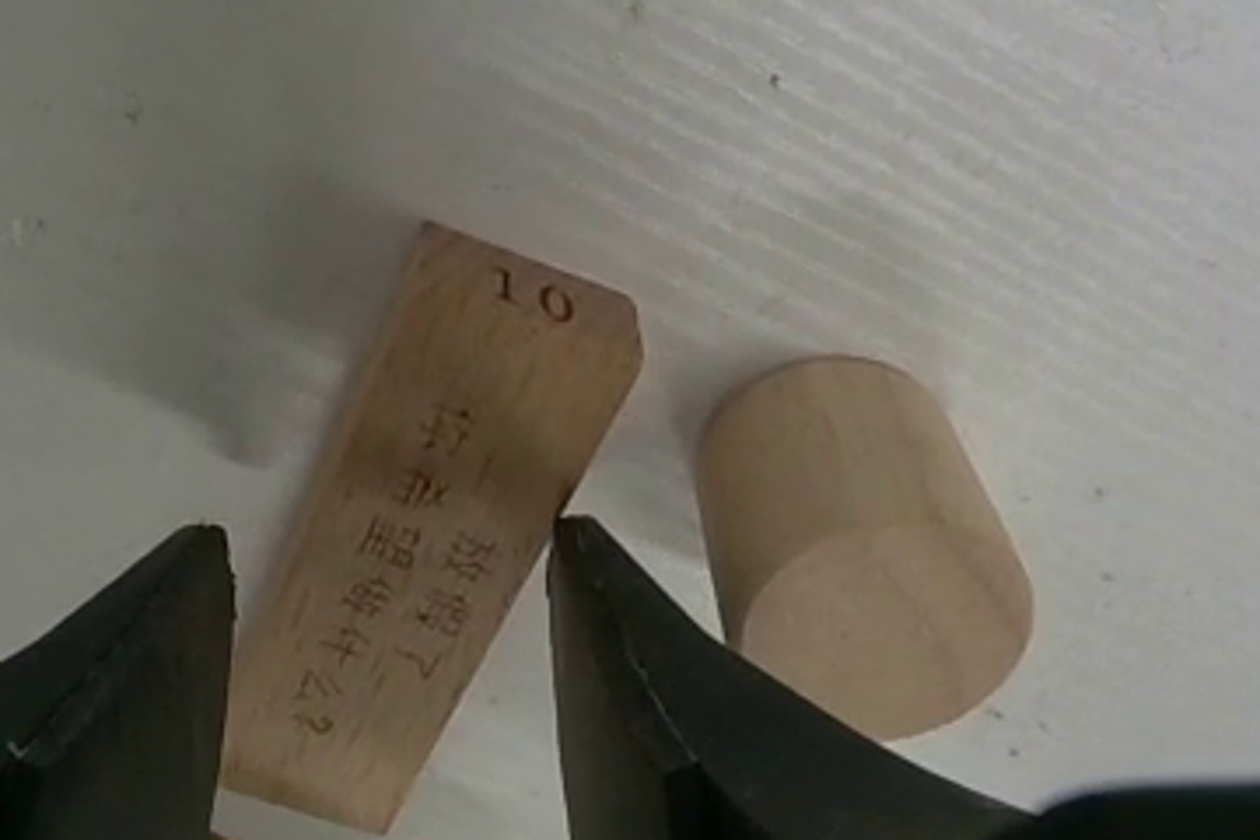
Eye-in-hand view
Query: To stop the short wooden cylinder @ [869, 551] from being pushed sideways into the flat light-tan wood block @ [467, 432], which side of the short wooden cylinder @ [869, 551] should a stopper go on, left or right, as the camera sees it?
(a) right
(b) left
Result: (b)
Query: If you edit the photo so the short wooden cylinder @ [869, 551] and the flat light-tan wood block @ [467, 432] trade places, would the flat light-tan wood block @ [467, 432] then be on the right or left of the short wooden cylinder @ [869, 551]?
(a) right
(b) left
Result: (a)
